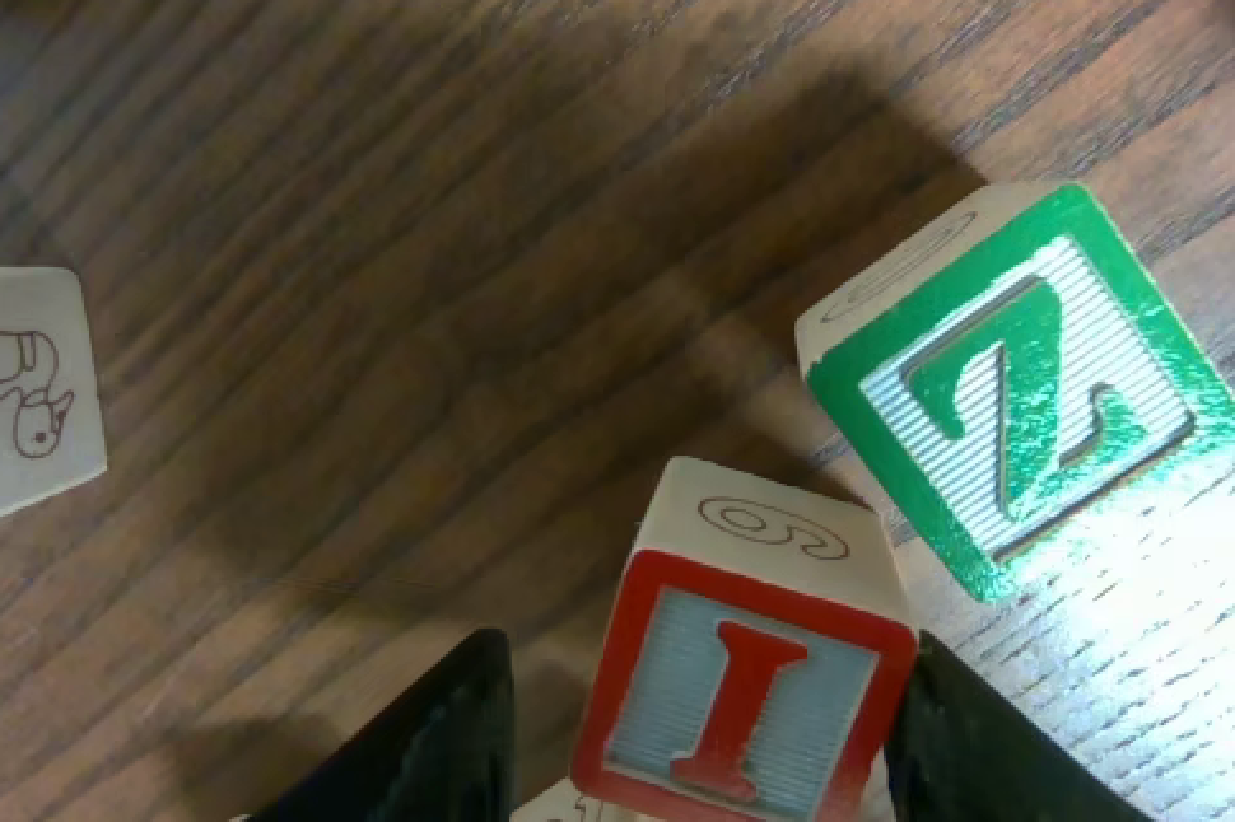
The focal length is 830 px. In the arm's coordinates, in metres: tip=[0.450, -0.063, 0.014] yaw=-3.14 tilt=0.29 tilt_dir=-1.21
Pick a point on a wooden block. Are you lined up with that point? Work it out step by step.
Wooden block: pixel (1022, 393)
Where the gripper would land: (682, 677)
Gap right in the image ~ 0.032 m
Gap up in the image ~ 0.036 m
Image right, in the arm's axes = (cos(yaw), sin(yaw)) = (cos(-3.14), sin(-3.14)) = (-1.000, -0.002)
Image up, in the arm's axes = (-sin(yaw), cos(yaw)) = (0.002, -1.000)
Move = gap right * image right + gap up * image up = 0.032 * (-1.000, -0.002) + 0.036 * (0.002, -1.000) = (-0.032, -0.036) m
New position = tip + move = (0.450, -0.063) + (-0.032, -0.036) = (0.418, -0.099) m
Length of the move = sqrt((-0.032)**2 + (-0.036)**2) = 0.048 m
Lined up (within 0.02 m)? 0.048 >= 0.02, so no
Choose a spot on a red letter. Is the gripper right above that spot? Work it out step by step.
Red letter: pixel (762, 652)
Where the gripper would land: (682, 677)
Gap right in the image ~ 0.009 m
Gap up in the image ~ 0.010 m
Image right, in the arm's axes = (cos(yaw), sin(yaw)) = (cos(-3.14), sin(-3.14)) = (-1.000, -0.002)
Image up, in the arm's axes = (-sin(yaw), cos(yaw)) = (0.002, -1.000)
Move = gap right * image right + gap up * image up = 0.009 * (-1.000, -0.002) + 0.010 * (0.002, -1.000) = (-0.009, -0.010) m
New position = tip + move = (0.450, -0.063) + (-0.009, -0.010) = (0.441, -0.073) m
Length of the move = sqrt((-0.009)**2 + (-0.010)**2) = 0.013 m
Lined up (within 0.02 m)? 0.013 < 0.02, so yes
